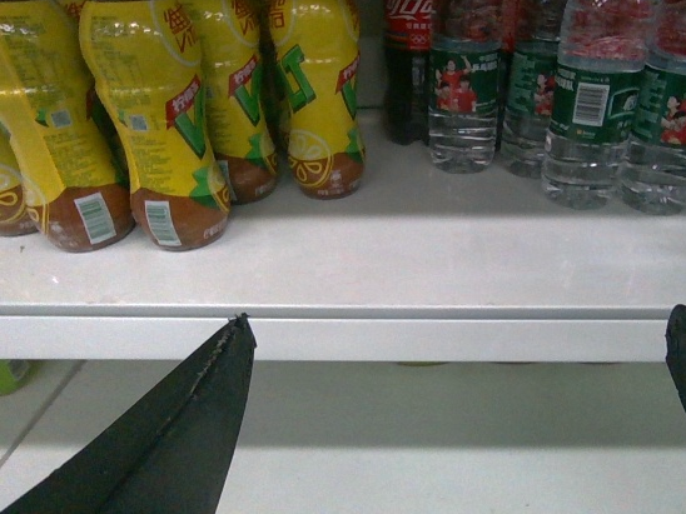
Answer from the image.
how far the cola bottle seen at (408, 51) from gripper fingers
43 cm away.
